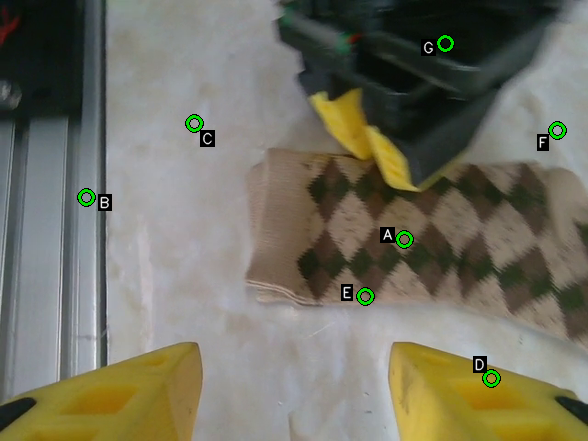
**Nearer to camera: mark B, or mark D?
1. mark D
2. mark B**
1

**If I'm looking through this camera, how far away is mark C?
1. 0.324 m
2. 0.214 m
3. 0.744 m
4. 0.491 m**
2

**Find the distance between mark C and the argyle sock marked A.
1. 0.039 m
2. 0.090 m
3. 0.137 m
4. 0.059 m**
3

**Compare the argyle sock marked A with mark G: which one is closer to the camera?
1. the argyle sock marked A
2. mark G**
2

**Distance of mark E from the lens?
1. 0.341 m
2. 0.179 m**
2

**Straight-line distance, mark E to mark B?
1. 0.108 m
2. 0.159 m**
2

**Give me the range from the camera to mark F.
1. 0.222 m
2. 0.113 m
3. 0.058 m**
1

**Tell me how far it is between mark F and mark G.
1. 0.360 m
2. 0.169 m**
2

